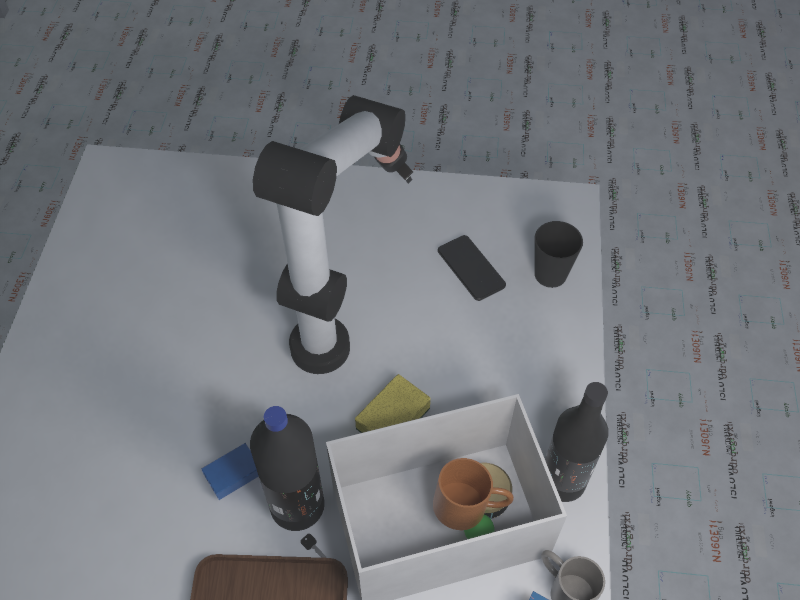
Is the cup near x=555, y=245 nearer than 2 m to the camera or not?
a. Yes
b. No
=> a
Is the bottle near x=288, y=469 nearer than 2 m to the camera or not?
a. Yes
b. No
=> a
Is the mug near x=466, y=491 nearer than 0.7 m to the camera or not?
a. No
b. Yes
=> a
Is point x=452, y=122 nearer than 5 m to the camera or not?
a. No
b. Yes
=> b
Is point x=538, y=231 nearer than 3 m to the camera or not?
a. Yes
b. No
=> a
